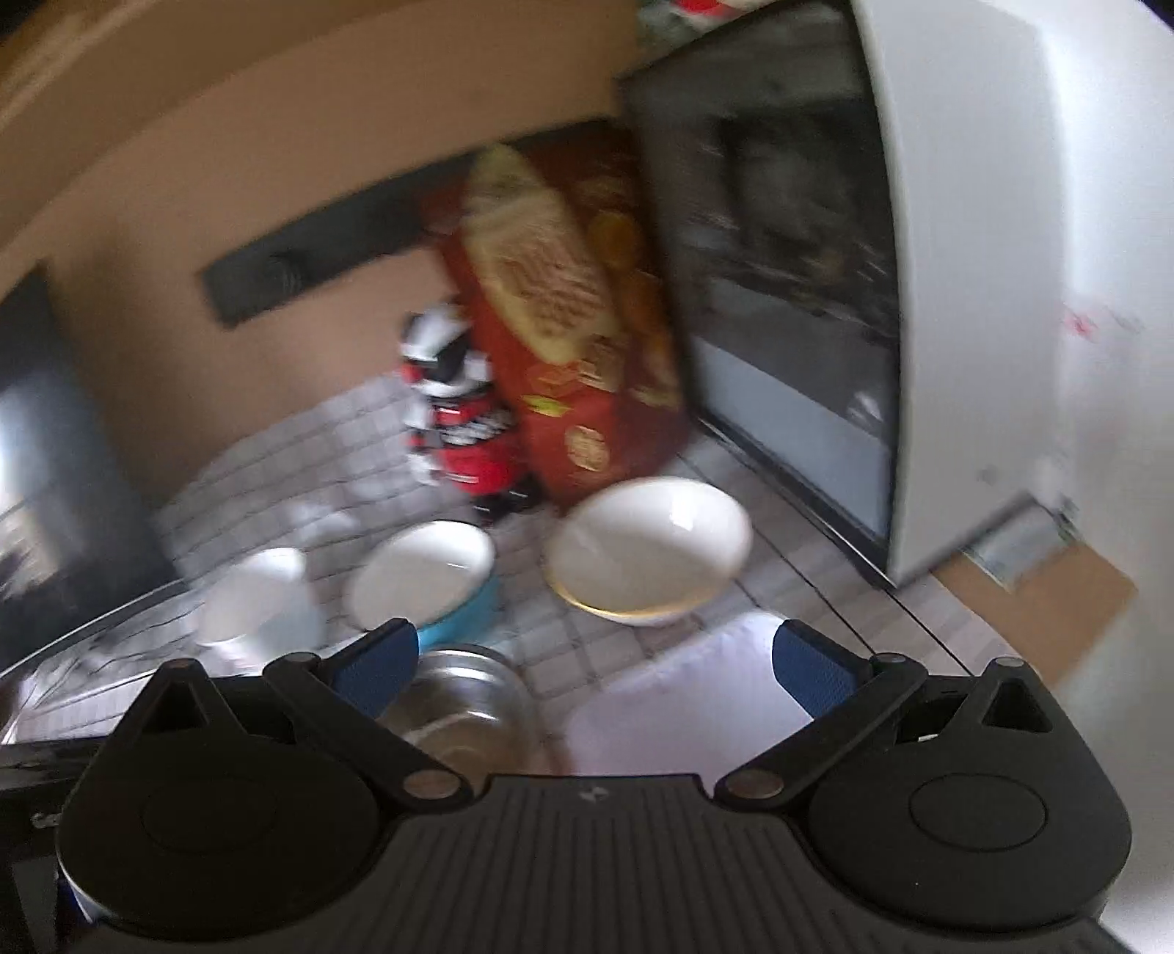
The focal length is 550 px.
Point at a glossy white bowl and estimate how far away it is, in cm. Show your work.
Position in the image: (646, 551)
Edge pixels: (567, 601), (730, 497)
Apparent span = √((730 - 567)² + (601 - 497)²) = 193 px
Real span ≈ 14.7 cm
Depth = focal length × real span / apparent span = 550 × 14.7 / 193 = 41.9 cm
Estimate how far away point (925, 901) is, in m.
0.033
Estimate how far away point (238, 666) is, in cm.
42.7
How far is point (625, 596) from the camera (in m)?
0.416
